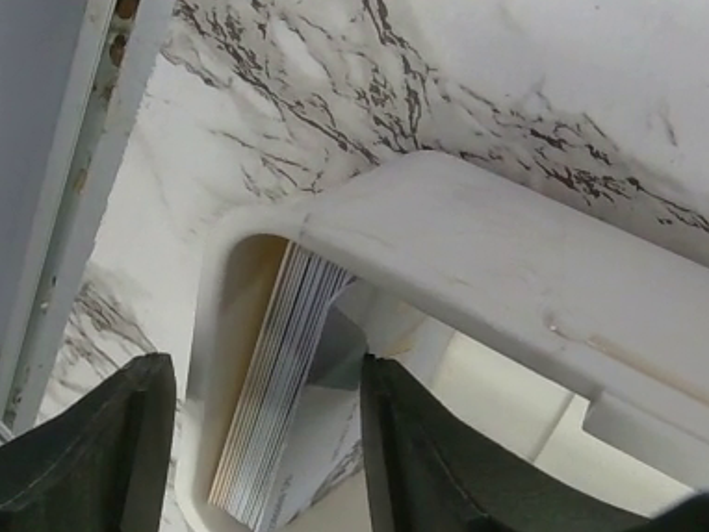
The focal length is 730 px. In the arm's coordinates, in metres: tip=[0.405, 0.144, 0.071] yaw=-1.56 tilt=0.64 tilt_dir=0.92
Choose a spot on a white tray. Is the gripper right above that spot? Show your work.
White tray: at (498, 238)
Spot straight below the gripper: (266, 373)
Error right in the picture ≈ 0.039 m
Error up in the picture ≈ 0.033 m
Picture right, in the arm's axes = (cos(yaw), sin(yaw)) = (cos(-1.56), sin(-1.56)) = (0.011, -1.000)
Picture up, in the arm's axes = (-sin(yaw), cos(yaw)) = (1.000, 0.011)
Move = error right × picture right + error up × picture up = 0.039 × (0.011, -1.000) + 0.033 × (1.000, 0.011) = (0.033, -0.039) m
New position = tip + move = (0.405, 0.144) + (0.033, -0.039) = (0.438, 0.105) m
Length of the move = √(0.033² + (-0.039)²) = 0.051 m
Lined up (within 0.02 m)? 0.051 ≥ 0.02, so no
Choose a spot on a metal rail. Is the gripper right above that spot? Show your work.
Metal rail: at (99, 106)
Spot straight below the gripper: (266, 373)
Error right in the picture ≈ -0.114 m
Error up in the picture ≈ 0.022 m
Picture right, in the arm's axes = (cos(yaw), sin(yaw)) = (cos(-1.56), sin(-1.56)) = (0.011, -1.000)
Picture up, in the arm's axes = (-sin(yaw), cos(yaw)) = (1.000, 0.011)
Move = error right × picture right + error up × picture up = -0.114 × (0.011, -1.000) + 0.022 × (1.000, 0.011) = (0.021, 0.114) m
New position = tip + move = (0.405, 0.144) + (0.021, 0.114) = (0.426, 0.258) m
Length of the move = √(0.021² + 0.114²) = 0.116 m
Lined up (within 0.02 m)? 0.116 ≥ 0.02, so no
